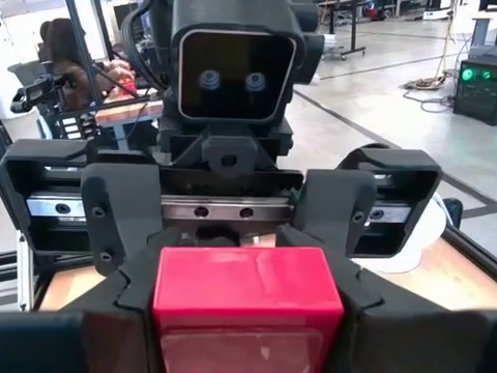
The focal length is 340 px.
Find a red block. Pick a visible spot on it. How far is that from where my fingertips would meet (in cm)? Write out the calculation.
Where the fingertips would meet: at (234, 241), depth ≈ 10.9 cm
Red block: at (247, 309), depth ≈ 6.3 cm
Ahead = object depth − fingertip depth = 6.3 − 10.9 = -4.6 cm
Right of the fingertips ≈ -0.2 cm
Down from the fingertips ≈ 0.5 cm
Straight-line distance = √(ahead² + right² + down²) = √((-4.6)² + (-0.2)² + 0.5²) = 4.6 cm
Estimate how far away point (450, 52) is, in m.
4.190
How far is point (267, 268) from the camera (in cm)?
7.0
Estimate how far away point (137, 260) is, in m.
0.080
